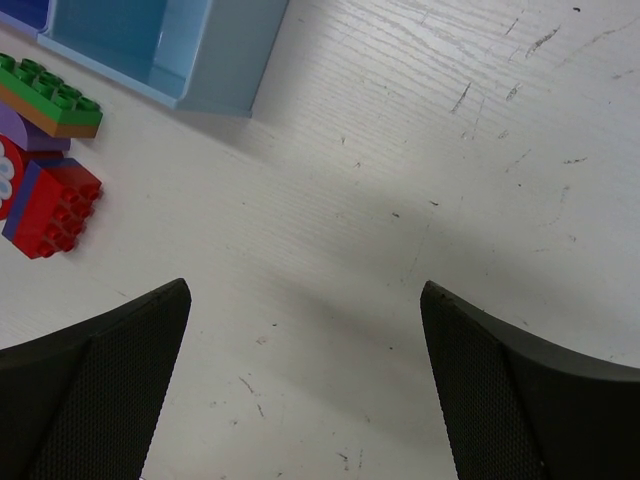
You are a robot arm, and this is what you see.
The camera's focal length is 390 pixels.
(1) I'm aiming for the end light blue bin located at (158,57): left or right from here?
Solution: left
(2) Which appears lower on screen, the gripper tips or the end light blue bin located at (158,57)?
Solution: the gripper tips
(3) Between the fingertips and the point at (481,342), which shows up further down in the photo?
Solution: the point at (481,342)
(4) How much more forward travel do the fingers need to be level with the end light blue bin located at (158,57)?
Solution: ~6.1 in
